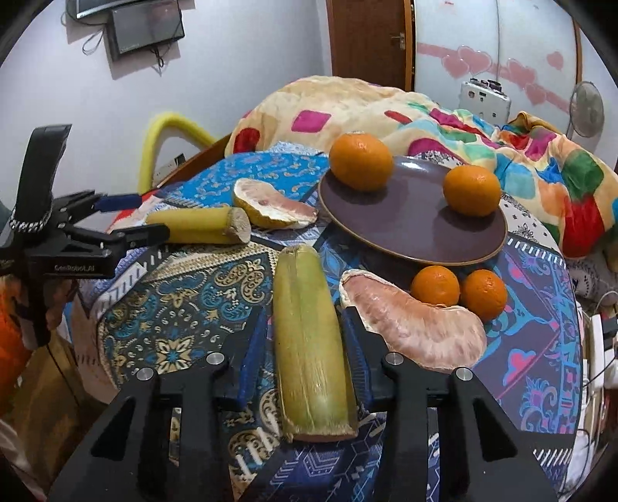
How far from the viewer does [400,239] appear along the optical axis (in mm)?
182

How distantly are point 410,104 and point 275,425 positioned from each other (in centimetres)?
91.3

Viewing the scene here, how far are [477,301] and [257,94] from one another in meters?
1.902

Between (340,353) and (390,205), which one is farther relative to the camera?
(390,205)

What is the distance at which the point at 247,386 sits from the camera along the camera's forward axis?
2.75 inches

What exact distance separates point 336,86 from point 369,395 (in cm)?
82.8

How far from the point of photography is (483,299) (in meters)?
0.117

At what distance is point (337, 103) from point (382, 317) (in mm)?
648

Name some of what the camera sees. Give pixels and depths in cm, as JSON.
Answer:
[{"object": "pomelo wedge", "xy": [413, 326], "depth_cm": 11.2}, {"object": "brown plate", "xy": [417, 236], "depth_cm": 18.6}]

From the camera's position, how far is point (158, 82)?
0.803 metres

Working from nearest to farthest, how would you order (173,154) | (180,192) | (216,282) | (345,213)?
1. (216,282)
2. (345,213)
3. (180,192)
4. (173,154)

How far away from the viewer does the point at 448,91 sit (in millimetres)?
1262

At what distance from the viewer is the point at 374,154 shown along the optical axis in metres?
0.201

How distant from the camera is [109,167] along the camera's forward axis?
0.784 metres

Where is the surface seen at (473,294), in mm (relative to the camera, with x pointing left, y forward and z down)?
(-109, 122, 25)

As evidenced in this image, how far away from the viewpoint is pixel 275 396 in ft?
0.372

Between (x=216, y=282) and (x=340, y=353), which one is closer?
(x=340, y=353)

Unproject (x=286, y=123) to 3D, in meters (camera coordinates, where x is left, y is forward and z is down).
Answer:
(0.043, 0.566, -0.352)
